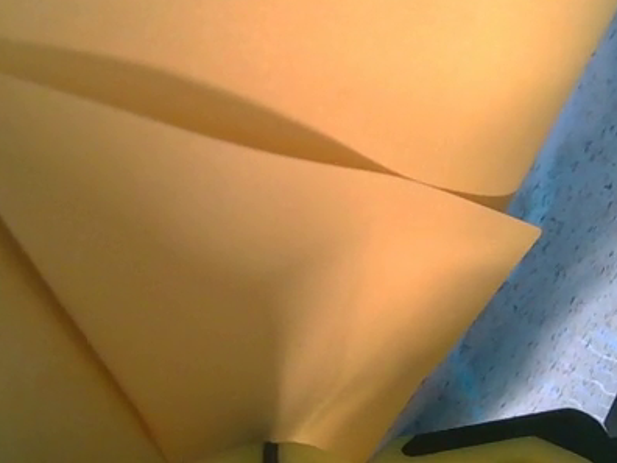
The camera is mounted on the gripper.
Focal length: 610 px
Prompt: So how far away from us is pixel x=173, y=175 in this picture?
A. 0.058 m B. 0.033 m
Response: A.

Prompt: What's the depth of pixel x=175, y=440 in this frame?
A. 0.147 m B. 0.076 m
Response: B.

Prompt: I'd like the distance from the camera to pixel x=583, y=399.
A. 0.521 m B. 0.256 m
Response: B.

